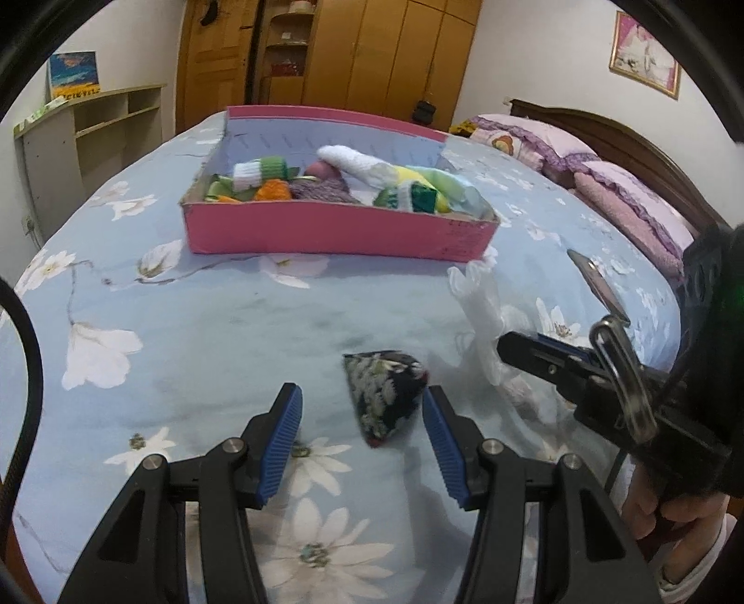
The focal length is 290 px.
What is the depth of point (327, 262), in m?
0.223
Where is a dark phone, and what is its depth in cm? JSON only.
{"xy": [600, 288], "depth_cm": 33.2}
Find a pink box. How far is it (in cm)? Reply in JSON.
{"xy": [298, 225], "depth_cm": 20.1}
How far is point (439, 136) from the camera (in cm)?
30.1
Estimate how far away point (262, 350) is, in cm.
15.6
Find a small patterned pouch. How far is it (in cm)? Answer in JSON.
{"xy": [386, 380], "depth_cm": 12.6}
